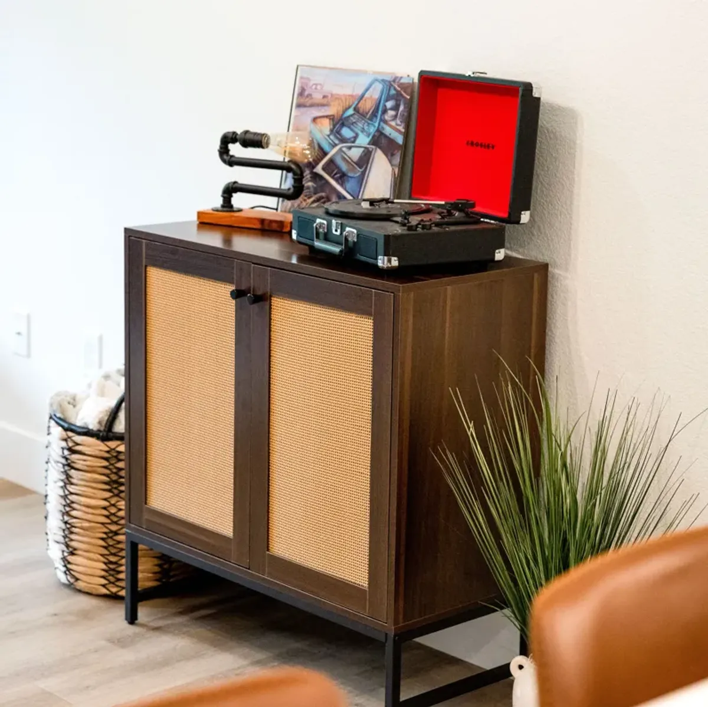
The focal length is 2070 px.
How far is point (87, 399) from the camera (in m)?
4.938
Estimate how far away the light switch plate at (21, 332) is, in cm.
612.9
